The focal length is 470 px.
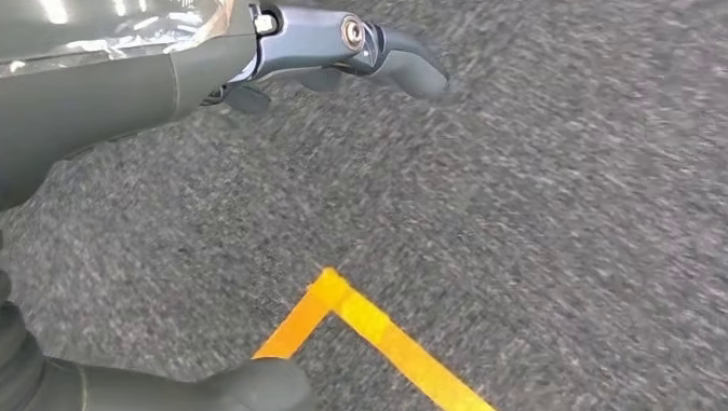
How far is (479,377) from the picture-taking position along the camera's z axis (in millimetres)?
549

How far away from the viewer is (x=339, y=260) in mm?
606

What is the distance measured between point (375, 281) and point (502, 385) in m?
0.186

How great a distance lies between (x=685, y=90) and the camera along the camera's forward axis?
58.1 centimetres

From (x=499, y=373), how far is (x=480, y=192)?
213 millimetres

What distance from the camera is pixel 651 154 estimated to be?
571 mm

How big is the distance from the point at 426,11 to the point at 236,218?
0.400m

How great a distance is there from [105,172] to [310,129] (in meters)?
0.336

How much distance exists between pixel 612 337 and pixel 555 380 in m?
0.079

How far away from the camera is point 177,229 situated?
0.655 metres

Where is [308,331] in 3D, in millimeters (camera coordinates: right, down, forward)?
(-71, 160, 591)

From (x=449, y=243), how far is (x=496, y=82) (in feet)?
0.731

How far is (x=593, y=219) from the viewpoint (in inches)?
22.28

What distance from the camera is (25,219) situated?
70.5 cm

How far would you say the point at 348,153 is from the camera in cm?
63.6

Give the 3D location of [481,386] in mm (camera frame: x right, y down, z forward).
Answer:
(132, 206, 546)

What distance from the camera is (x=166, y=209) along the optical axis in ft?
2.177

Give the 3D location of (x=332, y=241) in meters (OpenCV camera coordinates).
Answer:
(-0.043, 0.046, 0.613)
